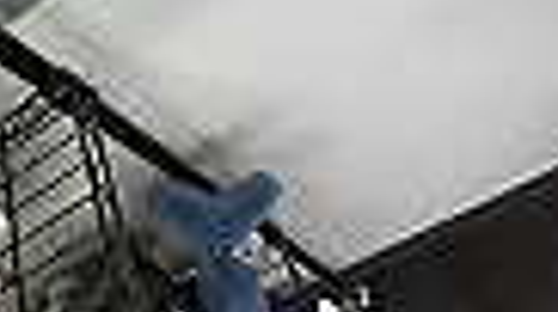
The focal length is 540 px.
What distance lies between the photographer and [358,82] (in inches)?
28.46

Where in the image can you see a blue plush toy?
(229, 272)

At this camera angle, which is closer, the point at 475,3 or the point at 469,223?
the point at 475,3

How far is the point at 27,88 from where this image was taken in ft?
1.563

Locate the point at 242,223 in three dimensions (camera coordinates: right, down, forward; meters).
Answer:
(-0.041, 0.071, 0.579)

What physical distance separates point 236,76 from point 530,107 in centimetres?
55.6

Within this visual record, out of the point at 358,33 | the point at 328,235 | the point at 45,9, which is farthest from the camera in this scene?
the point at 328,235

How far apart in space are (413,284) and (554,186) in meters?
0.339

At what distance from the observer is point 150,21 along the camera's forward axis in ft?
1.638

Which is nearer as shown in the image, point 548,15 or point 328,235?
point 548,15

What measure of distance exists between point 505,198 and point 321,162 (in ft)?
1.704

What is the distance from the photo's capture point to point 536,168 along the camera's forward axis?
1.166 metres

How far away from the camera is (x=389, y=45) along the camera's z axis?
26.94 inches

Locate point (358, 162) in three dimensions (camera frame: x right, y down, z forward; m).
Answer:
(0.122, 0.008, 0.900)

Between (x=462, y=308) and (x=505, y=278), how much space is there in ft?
0.341

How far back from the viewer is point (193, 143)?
68.8 cm

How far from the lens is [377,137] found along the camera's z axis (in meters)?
0.859

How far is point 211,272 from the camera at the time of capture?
582 millimetres
